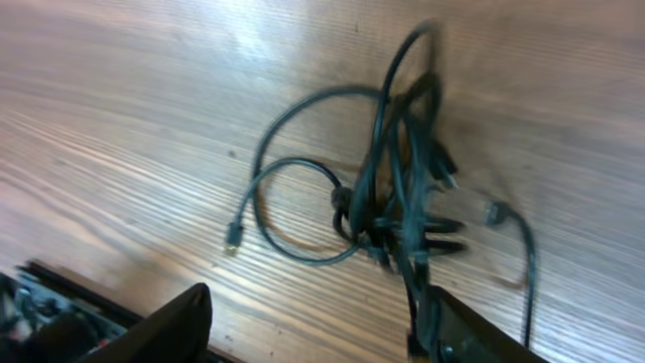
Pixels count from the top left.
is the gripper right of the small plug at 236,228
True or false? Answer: True
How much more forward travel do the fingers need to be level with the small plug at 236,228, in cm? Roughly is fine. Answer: I'd say 21 centimeters.
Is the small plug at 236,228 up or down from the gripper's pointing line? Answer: You'd move down.
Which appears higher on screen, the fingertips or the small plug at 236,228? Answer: The small plug at 236,228 is higher in the photo.
